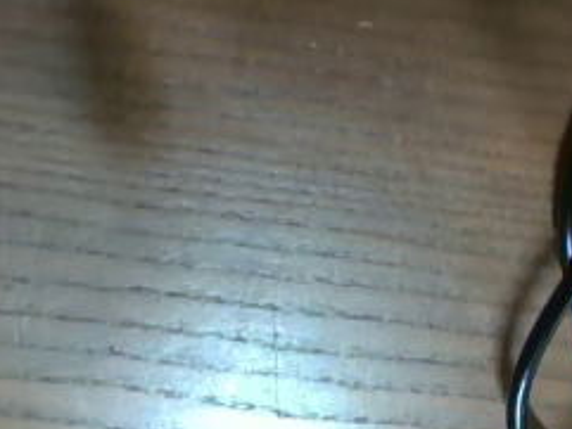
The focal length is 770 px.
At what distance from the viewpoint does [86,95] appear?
145 mm

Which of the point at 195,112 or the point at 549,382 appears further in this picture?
the point at 549,382

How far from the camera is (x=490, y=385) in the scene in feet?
0.548

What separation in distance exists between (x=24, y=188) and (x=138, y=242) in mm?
22

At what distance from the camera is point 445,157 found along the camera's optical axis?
15.1 cm

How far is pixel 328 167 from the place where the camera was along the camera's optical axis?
0.495ft

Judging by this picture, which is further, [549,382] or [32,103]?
[549,382]

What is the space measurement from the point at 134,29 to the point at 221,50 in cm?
1.5

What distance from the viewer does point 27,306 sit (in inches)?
6.13

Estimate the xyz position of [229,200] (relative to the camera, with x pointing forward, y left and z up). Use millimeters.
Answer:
(152, 10, 2)

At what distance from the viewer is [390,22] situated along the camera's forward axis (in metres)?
0.144

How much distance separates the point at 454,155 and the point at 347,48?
0.096ft

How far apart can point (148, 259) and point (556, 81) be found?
87 mm

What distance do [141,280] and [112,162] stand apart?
0.024m

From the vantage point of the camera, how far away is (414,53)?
5.73 inches

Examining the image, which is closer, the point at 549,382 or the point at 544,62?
the point at 544,62

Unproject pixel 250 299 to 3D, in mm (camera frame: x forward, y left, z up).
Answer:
(158, 7, -18)

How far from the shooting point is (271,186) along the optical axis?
0.497ft

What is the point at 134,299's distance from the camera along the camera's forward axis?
0.156 meters

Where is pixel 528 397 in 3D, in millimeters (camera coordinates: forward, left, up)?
(169, -55, -42)

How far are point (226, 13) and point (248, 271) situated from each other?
0.049m
